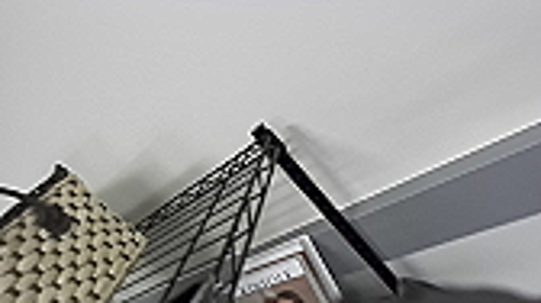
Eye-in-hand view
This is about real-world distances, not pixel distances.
| spatial distance point (x=417, y=253) to point (x=272, y=95) | 16.2 in. |
| spatial distance point (x=352, y=53) to point (x=30, y=149) | 29.2 in. |
| spatial distance point (x=239, y=56) to point (x=75, y=262) | 14.6 in. |
